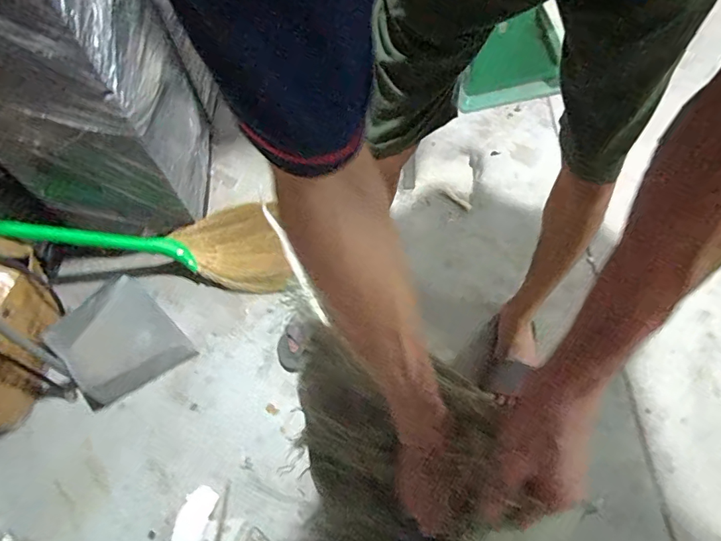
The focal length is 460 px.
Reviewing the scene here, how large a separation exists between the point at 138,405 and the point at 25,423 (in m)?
0.257

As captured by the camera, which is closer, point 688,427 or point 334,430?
point 334,430

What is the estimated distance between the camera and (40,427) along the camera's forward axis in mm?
1049

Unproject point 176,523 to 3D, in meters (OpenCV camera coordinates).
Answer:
(-0.361, 0.497, 0.907)

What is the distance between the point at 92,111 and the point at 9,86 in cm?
12.7

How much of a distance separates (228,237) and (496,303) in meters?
0.694

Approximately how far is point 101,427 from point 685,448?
4.078 feet

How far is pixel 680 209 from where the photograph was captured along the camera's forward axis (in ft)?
0.973

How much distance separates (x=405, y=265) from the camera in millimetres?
349

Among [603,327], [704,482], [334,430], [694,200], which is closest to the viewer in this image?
[694,200]

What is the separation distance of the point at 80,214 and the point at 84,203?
3.2 cm

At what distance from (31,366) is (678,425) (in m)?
1.421

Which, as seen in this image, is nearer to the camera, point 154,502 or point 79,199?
point 154,502

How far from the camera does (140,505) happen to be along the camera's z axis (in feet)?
3.144

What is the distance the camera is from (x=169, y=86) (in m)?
1.148

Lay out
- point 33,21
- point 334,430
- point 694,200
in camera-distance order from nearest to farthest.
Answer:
point 694,200 < point 334,430 < point 33,21

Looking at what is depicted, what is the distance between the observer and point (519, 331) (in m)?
0.982

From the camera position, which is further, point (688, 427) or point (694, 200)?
point (688, 427)

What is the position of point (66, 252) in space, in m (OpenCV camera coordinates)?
(-0.762, -0.047, 1.197)

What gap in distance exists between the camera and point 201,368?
1.096 meters

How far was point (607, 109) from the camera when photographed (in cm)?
60.8

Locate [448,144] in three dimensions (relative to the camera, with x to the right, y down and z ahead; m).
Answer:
(0.261, -0.375, 1.371)

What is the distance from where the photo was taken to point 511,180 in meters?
1.278
